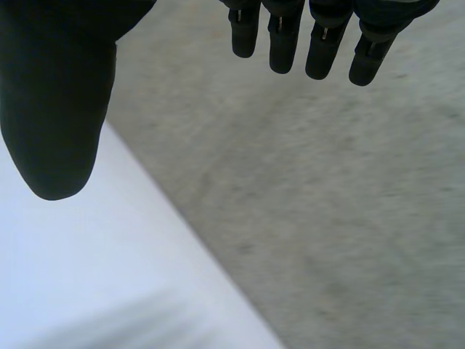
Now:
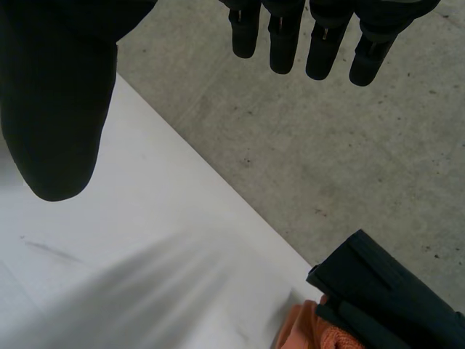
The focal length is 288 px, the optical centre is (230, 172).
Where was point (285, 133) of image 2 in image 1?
[289, 219]
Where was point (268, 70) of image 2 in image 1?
[274, 153]
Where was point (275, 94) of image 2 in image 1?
[279, 177]
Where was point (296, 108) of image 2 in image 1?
[300, 194]
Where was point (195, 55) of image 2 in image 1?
[202, 133]
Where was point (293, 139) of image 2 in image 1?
[296, 227]
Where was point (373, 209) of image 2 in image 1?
[388, 319]
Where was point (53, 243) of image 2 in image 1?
out of view
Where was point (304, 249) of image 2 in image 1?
out of view
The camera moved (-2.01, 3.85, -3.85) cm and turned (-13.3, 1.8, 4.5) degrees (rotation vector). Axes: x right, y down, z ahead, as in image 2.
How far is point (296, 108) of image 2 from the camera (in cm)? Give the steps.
In image 1: (300, 194)
Lens distortion: small
Without the rotation = (300, 194) rotated by (13.3, -1.8, -4.5) degrees = (290, 122)
Disparity in y = 122 - 108 = 14 px
Pixels from centre = 122 - 172 = -50 px
Depth = (focal length * move down - pixels from centre * move ahead) / disparity = (288 * 3.85 - (-50) * (-3.85)) / 14 = (1108.8 - 192.5) / 14 = 916.3 / 14 = 65.5 cm
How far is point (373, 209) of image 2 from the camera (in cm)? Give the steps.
In image 1: (388, 319)
Lens distortion: small
Without the rotation = (388, 319) rotated by (13.3, -1.8, -4.5) degrees = (372, 230)
Disparity in y = 230 - 209 = 21 px
Pixels from centre = 230 - 172 = 58 px
Depth = (focal length * move down - pixels from centre * move ahead) / disparity = (288 * 3.85 - 58 * (-3.85)) / 21 = (1108.8 - (-223.3)) / 21 = 1332.1 / 21 = 63.4 cm
